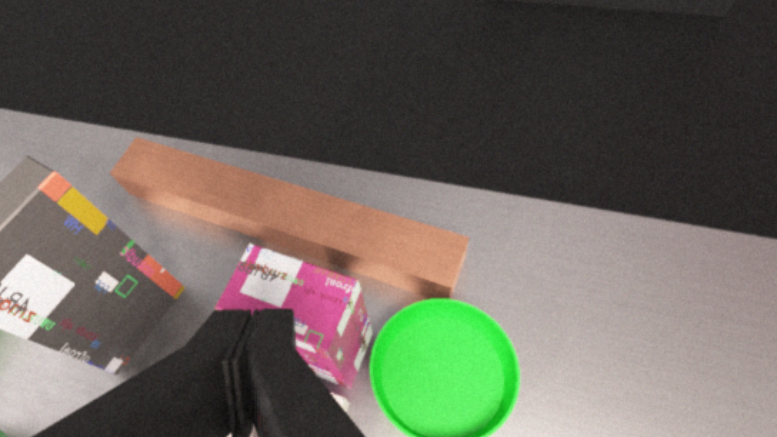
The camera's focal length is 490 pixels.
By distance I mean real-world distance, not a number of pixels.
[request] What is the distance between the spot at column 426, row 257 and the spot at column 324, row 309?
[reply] 3.2 in.
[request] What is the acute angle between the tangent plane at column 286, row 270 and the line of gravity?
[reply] 90 deg.
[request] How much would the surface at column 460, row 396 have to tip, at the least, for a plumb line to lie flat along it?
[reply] 90 deg.
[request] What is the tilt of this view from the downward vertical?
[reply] 30 deg.
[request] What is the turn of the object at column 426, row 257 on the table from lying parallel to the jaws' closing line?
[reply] 24 deg.
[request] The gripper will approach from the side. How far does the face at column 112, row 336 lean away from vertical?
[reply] 0 deg.
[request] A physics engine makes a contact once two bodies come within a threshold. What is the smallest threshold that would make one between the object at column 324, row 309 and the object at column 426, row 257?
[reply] 1.2 in.
